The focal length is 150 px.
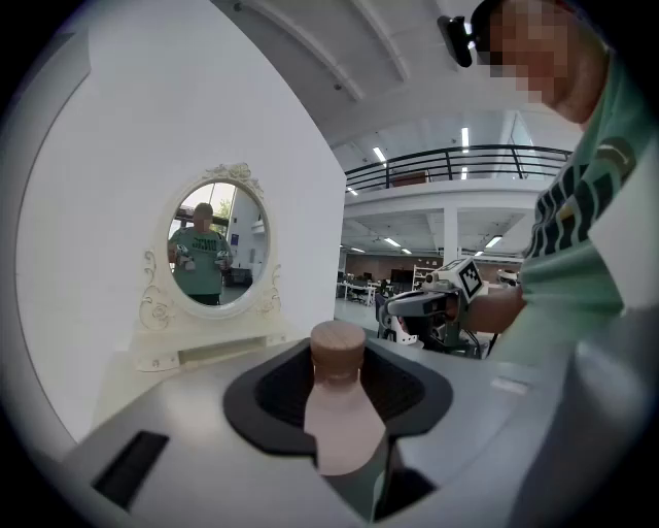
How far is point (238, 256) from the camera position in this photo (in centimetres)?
70.4

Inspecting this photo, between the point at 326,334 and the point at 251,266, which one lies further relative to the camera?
the point at 251,266

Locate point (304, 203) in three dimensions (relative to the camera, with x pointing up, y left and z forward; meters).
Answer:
(0.386, 0.178, 0.958)

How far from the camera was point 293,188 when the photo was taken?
0.87 meters

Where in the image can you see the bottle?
[338,397]

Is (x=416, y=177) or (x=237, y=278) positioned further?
(x=416, y=177)

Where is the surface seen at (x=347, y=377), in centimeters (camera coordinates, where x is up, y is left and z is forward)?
(-7.5, -1.0, 8.8)

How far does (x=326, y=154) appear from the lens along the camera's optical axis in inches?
43.94

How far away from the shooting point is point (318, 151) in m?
1.03

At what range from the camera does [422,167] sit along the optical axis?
276.4 cm

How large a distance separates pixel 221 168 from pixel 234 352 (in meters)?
0.84

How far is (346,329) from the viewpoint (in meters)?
0.10

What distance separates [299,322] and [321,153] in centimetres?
125.9

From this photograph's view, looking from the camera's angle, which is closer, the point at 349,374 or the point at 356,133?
the point at 349,374

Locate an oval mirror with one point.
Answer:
[216, 241]

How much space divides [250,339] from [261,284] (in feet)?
0.95

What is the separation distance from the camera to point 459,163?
2.26m

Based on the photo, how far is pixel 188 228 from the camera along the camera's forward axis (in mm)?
512

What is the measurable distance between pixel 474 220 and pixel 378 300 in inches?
105.73
